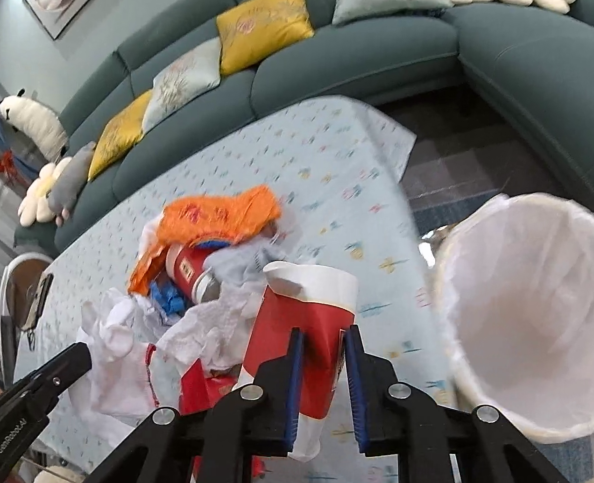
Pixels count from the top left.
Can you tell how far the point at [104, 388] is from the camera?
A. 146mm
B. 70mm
A
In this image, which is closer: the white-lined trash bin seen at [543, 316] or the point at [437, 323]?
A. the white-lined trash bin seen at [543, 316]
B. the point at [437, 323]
B
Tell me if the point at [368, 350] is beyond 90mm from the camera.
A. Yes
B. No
A
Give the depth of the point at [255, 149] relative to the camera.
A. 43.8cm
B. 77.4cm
A
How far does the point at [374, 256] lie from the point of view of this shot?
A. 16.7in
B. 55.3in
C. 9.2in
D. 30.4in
C
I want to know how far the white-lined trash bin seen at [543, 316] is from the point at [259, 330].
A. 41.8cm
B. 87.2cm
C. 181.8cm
A
